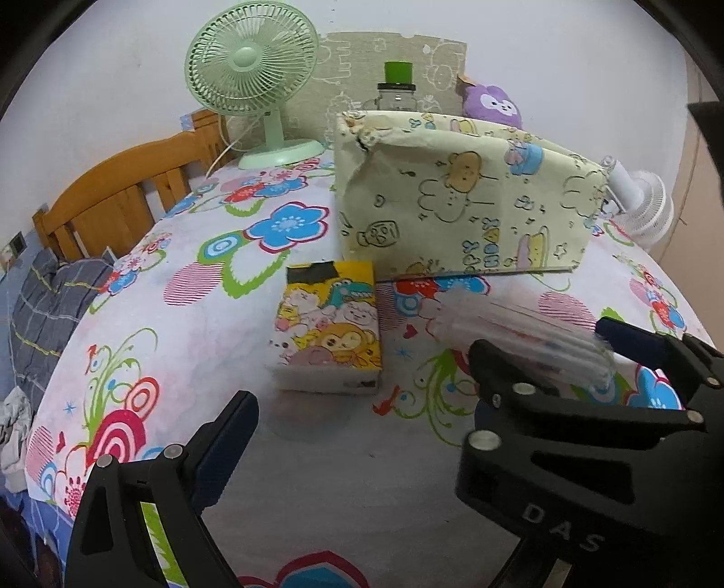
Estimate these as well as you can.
If the robot grabbed at the view's centre and missed the purple plush toy, on which side of the purple plush toy did that attempt land, left or right?
A. left
B. right
=> A. left
Suppose the image is rotated 180 degrees. Which of the yellow cartoon-print tissue pack or the purple plush toy would end up nearer the top edge?
A. the purple plush toy
B. the yellow cartoon-print tissue pack
=> B. the yellow cartoon-print tissue pack
If the purple plush toy were nudged slightly to the right from the camera's view, would the purple plush toy and the yellow cartoon-print tissue pack end up closer together or further apart?
A. closer together
B. further apart
=> B. further apart
Which would a lidar pulse from the camera bounce back from sooner: the yellow cartoon-print tissue pack or the purple plush toy?
A. the purple plush toy
B. the yellow cartoon-print tissue pack
=> B. the yellow cartoon-print tissue pack
In 'the yellow cartoon-print tissue pack is ___ the camera than the purple plush toy', which phrase, farther from or closer to, would make the sentence right?
A. farther from
B. closer to
=> B. closer to
